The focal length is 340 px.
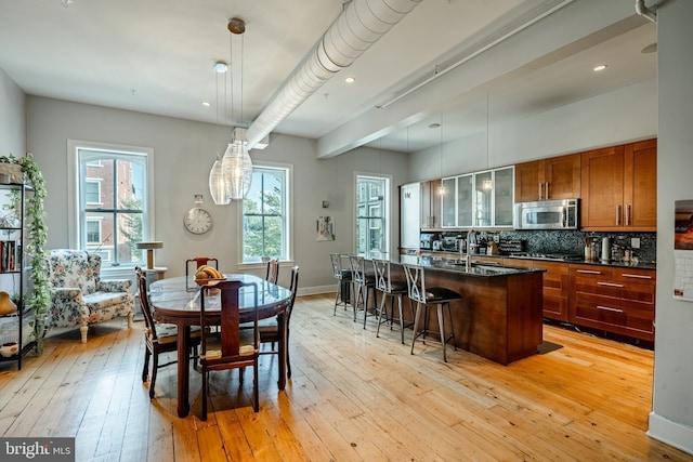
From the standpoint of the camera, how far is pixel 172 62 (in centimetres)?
368

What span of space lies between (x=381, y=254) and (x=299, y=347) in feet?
7.14

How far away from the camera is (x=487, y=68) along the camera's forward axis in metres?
3.23

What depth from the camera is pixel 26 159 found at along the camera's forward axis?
3359 mm

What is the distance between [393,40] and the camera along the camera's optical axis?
3227 mm

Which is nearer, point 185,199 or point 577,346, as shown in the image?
point 577,346

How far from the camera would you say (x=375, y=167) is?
7.57 metres

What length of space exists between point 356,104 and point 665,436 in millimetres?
4578

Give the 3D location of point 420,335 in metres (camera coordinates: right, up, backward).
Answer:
(0.90, -1.27, -4.10)

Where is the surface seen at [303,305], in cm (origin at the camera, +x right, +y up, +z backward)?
(-73, -127, -577)

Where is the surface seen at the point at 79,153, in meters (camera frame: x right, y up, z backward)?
(-3.91, 1.14, -4.96)

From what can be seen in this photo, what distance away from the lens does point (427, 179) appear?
295 inches

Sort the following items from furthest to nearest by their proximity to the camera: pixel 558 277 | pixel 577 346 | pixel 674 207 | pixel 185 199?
pixel 185 199 → pixel 558 277 → pixel 577 346 → pixel 674 207

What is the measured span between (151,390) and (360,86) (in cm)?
388

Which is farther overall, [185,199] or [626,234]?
[185,199]

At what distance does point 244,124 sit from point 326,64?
3363mm

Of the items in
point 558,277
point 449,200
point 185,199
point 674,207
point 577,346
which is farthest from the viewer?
point 449,200

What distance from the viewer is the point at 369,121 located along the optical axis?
16.9 feet

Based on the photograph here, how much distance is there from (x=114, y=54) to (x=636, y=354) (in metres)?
6.25

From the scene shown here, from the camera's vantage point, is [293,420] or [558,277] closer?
[293,420]

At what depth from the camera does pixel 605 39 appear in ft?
8.38

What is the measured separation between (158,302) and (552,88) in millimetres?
4972

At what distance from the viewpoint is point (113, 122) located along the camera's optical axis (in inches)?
200
